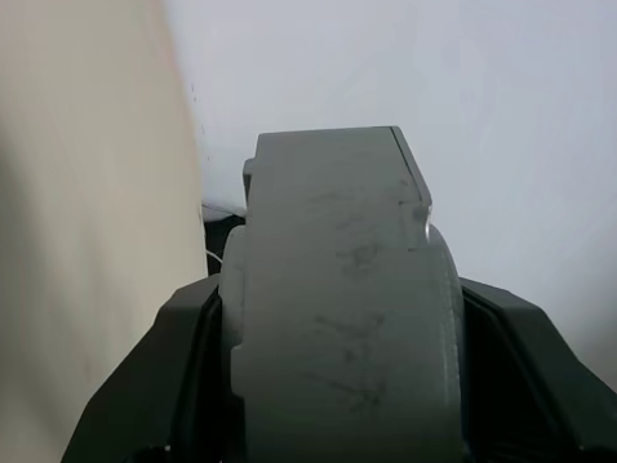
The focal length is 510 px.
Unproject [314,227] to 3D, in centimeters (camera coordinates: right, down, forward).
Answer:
(0.1, -0.1, 8.1)

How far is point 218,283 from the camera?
0.297ft

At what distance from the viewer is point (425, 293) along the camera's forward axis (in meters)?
0.072

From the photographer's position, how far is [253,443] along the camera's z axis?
66 millimetres

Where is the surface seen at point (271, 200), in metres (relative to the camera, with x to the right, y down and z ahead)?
(-0.006, -0.005, 0.087)

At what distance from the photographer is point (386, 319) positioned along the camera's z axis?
7.0 cm

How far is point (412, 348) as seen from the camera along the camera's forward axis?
68 mm

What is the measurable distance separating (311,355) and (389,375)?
0.011 meters

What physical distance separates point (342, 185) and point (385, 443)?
43 mm

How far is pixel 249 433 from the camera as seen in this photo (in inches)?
2.61

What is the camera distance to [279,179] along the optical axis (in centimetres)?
9.2

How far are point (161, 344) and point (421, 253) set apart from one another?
0.129ft

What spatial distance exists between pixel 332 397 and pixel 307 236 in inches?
0.98

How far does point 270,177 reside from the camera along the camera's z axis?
0.303ft

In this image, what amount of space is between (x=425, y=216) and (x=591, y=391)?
0.034 metres

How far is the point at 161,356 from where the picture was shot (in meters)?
0.067

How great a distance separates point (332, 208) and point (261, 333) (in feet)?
0.081

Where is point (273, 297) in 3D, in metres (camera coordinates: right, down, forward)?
(-0.005, 0.009, 0.073)
